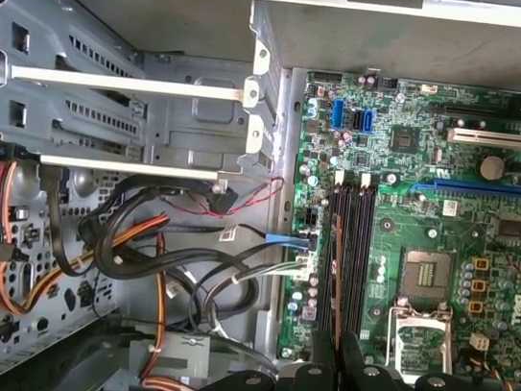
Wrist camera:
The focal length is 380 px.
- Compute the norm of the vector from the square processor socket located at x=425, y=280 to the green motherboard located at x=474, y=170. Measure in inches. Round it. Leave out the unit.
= 4
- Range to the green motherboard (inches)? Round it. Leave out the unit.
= 12
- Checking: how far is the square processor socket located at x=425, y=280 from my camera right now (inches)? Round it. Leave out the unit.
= 13
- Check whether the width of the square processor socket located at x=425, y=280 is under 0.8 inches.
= no
